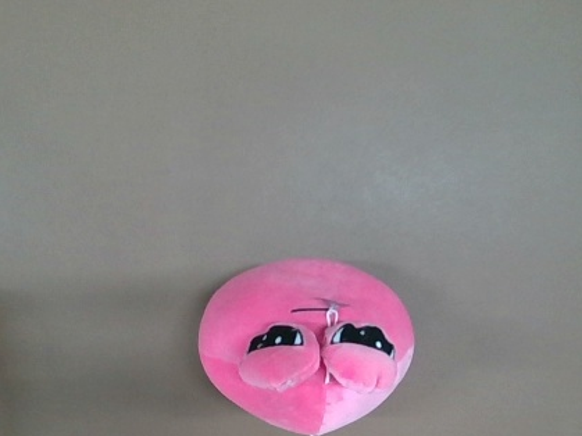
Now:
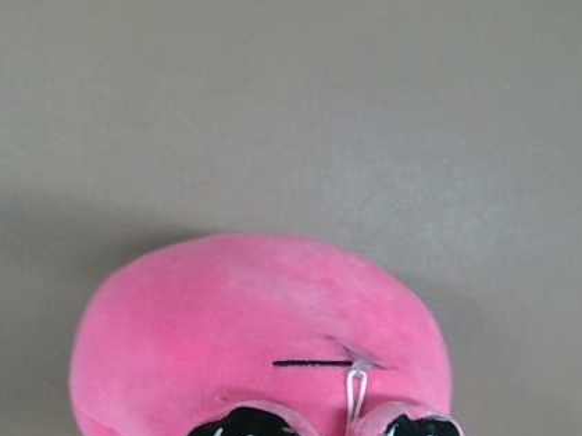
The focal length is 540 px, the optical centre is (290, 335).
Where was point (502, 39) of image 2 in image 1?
[381, 56]
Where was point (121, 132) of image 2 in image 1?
[154, 179]
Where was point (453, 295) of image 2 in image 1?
[394, 230]
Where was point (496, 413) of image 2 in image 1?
[446, 304]
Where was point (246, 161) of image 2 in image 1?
[236, 177]
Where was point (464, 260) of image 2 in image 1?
[395, 205]
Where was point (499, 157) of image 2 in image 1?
[400, 132]
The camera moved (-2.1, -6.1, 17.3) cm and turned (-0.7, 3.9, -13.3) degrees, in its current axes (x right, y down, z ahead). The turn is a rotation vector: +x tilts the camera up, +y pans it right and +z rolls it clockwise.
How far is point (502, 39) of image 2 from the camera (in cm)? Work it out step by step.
In image 1: (381, 56)
Lens distortion: small
Corrected for the turn = (381, 56) rotated by (0.7, -3.9, 13.3) degrees = (406, 75)
Parallax in x = 406 - 502 = -96 px
Pixels from centre = 406 - 290 = 116 px
Depth = (focal length * move right - pixels from centre * move ahead) / parallax = (540 * (-2.1) - 116 * 17.3) / (-96) = (-1134 - 2006.8) / (-96) = -3140.8 / (-96) = 32.7 cm
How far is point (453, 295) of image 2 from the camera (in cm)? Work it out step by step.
In image 1: (394, 230)
Lens distortion: small
Corrected for the turn = (394, 230) rotated by (0.7, -3.9, 13.3) degrees = (379, 247)
Parallax in x = 379 - 453 = -74 px
Pixels from centre = 379 - 290 = 89 px
Depth = (focal length * move right - pixels from centre * move ahead) / parallax = (540 * (-2.1) - 89 * 17.3) / (-74) = (-1134 - 1539.7) / (-74) = -2673.7 / (-74) = 36.1 cm
